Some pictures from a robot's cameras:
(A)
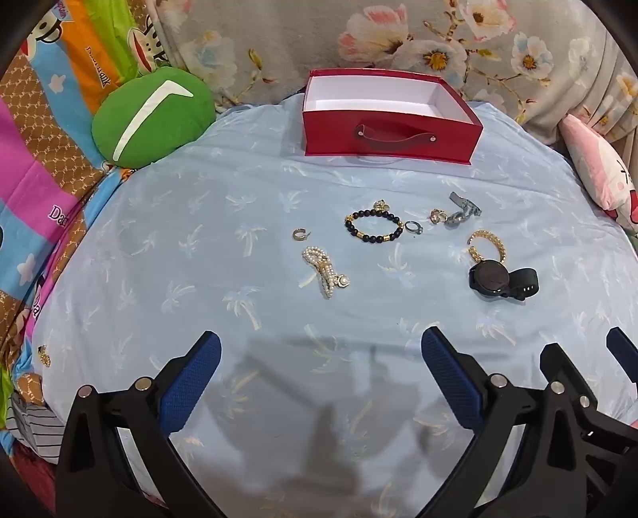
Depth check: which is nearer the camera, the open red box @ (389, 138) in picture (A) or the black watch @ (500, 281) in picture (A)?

The black watch

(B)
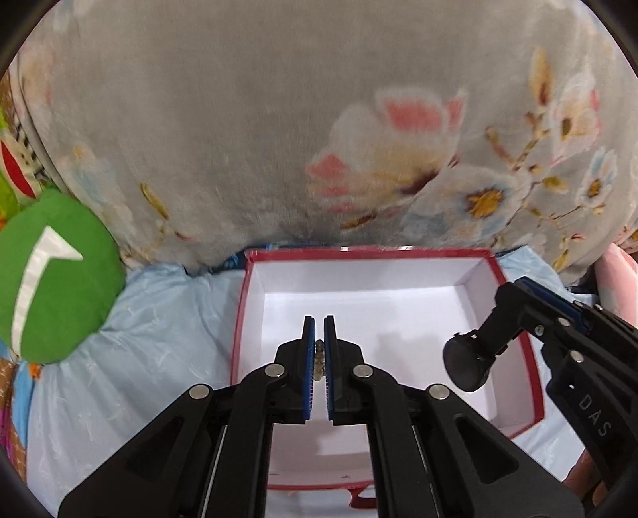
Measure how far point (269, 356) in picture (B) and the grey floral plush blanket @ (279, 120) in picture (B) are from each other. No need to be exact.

0.27m

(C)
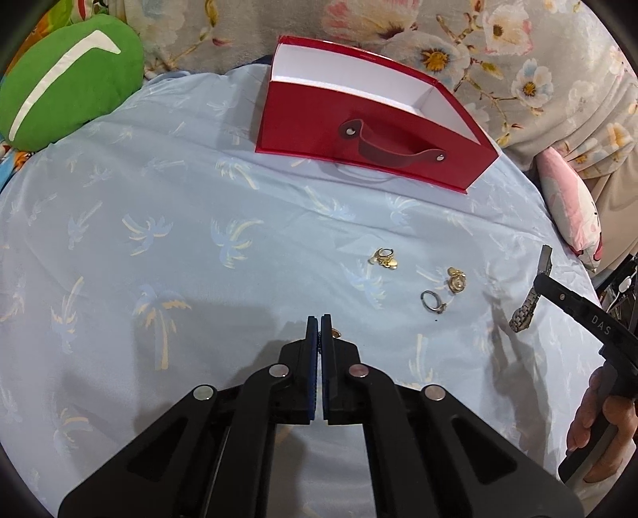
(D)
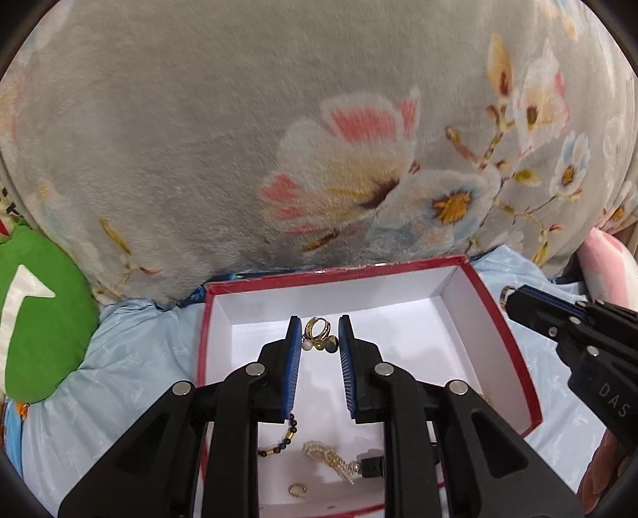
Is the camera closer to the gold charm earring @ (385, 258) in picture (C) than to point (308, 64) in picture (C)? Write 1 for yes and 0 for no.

1

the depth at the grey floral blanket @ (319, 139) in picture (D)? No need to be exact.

0.22m

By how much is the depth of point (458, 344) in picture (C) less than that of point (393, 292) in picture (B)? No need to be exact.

0.17m

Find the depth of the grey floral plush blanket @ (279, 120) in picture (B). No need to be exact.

0.21m

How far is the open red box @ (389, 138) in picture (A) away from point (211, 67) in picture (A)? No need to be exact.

0.55m

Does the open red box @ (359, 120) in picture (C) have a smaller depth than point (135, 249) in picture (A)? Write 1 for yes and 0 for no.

1

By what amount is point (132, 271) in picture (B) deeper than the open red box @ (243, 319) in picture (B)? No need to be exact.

0.15m

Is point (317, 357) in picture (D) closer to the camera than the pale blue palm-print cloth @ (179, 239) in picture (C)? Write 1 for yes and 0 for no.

0

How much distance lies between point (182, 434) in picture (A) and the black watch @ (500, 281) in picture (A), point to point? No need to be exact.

0.36m

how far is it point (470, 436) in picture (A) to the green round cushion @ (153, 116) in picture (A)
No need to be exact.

0.82m

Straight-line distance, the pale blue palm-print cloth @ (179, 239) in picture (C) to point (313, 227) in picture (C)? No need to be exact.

0.11m

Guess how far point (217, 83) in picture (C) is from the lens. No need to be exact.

0.33m

